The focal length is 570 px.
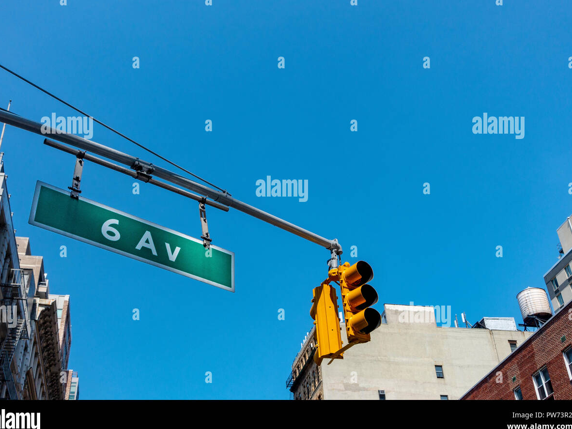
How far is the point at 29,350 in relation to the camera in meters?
40.5

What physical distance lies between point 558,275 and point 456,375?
786 inches

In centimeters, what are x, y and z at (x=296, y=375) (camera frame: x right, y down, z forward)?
(143, 2155, 7687)

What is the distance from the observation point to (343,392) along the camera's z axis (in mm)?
61394

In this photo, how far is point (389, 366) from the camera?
63.3 m

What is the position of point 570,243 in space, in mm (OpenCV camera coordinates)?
(34339, 3481, 69332)

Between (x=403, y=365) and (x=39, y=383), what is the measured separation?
37.3 m

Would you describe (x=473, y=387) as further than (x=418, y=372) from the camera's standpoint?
No

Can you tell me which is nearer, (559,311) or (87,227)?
(87,227)

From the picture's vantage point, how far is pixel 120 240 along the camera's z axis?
23.8 feet

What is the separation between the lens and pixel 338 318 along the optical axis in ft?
25.4

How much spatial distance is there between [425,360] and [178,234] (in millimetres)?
61042

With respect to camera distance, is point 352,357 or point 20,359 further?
point 352,357

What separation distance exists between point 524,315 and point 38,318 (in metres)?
56.4

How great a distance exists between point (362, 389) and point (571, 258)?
29.3 m

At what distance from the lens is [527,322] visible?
236ft

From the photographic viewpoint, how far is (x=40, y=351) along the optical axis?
46.1 metres

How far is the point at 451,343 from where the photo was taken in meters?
65.5

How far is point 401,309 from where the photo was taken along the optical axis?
68097mm

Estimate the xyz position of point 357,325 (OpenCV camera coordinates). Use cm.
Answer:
(93, 145, 748)

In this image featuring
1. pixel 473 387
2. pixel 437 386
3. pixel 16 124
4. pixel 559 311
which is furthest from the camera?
pixel 437 386

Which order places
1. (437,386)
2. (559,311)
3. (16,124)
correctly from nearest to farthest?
1. (16,124)
2. (559,311)
3. (437,386)
